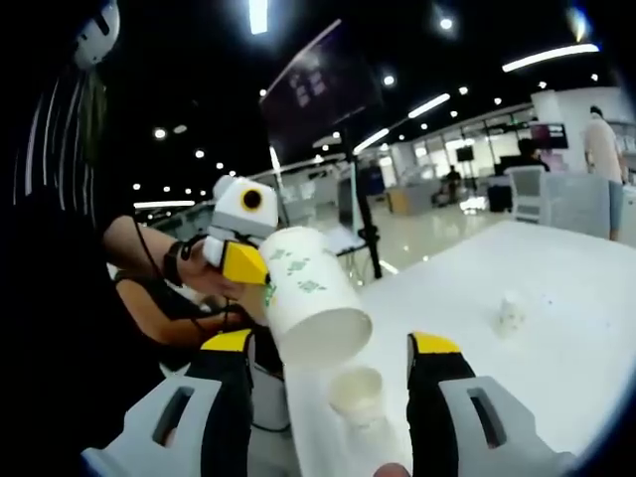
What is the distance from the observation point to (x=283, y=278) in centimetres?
12.3

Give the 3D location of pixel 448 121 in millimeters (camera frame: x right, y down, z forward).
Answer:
(3428, -3438, 4567)

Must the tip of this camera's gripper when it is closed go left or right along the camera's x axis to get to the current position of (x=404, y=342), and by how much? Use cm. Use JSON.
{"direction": "right", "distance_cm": 15.2}

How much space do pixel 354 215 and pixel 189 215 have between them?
614.6 cm

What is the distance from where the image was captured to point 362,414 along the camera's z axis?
0.189 m

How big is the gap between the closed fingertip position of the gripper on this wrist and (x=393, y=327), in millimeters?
383

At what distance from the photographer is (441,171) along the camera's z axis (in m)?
4.942

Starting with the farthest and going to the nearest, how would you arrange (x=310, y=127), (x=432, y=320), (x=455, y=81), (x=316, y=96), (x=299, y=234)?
1. (x=455, y=81)
2. (x=310, y=127)
3. (x=316, y=96)
4. (x=432, y=320)
5. (x=299, y=234)

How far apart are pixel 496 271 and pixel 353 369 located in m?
0.557

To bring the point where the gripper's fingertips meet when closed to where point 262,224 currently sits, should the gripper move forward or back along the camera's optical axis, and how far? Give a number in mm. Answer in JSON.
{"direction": "forward", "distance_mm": 112}

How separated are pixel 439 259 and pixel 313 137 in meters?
0.638

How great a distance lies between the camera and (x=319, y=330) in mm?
111

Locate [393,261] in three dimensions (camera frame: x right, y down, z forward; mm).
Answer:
(944, 279, 2964)

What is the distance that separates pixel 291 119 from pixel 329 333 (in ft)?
2.670

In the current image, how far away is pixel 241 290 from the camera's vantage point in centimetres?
24.9

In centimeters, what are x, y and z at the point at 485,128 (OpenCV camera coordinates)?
(416.0, -301.4, 380.8)

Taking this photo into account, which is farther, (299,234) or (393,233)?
(393,233)

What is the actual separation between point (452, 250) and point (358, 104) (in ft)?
2.109

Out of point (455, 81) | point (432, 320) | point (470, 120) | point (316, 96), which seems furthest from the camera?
point (470, 120)

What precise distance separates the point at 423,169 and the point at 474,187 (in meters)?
1.480

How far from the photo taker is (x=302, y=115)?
663 millimetres

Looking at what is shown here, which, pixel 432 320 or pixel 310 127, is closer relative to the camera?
pixel 432 320

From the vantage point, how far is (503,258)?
54.2cm

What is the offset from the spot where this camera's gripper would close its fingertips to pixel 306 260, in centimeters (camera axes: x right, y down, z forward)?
(-2.4, -4.4, 0.2)

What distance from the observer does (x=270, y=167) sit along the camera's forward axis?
18.419 ft

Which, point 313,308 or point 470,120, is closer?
point 313,308

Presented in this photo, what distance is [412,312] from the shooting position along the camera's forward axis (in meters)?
0.483
